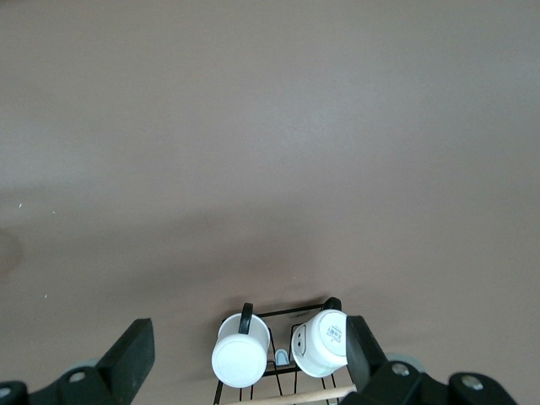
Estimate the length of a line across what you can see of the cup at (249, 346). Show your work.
Actual size ~ 8.2 cm
Edges: (217, 339), (267, 351)
Apparent size = sqrt((267 - 217)**2 + (351 - 339)**2) = 51 px
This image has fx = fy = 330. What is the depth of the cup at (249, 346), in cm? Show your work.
Distance from the camera = focal length * actual size / apparent size = 330 * 8.2 / 51 = 53.1 cm
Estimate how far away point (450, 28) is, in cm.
58.1
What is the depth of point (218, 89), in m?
0.595
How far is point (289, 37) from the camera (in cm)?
58.2
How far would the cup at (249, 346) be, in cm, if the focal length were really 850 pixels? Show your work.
Distance from the camera = focal length * actual size / apparent size = 850 * 8.2 / 51 = 136.7 cm
